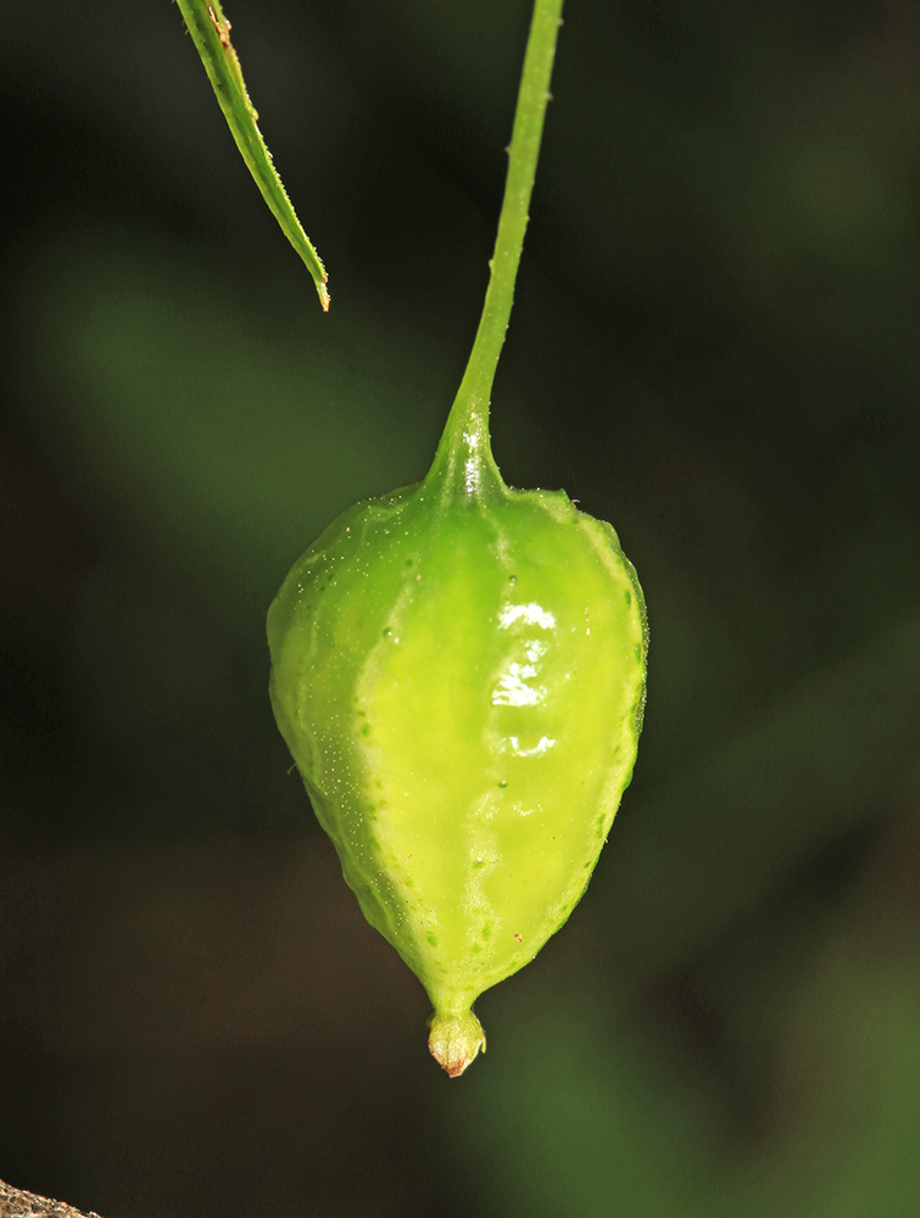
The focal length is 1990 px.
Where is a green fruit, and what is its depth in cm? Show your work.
Pixel: (463, 716)
Opposite edges: (458, 419), (463, 1067)
Apparent size = √((463 − 458)² + (1067 − 419)²) = 648 px
Real size ≈ 2.0 cm
Distance = focal length × real size ÷ apparent size = 1990 × 2.0 ÷ 648 = 6.1 cm
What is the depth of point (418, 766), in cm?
6.0
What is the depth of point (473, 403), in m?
0.06
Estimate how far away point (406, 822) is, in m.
0.06
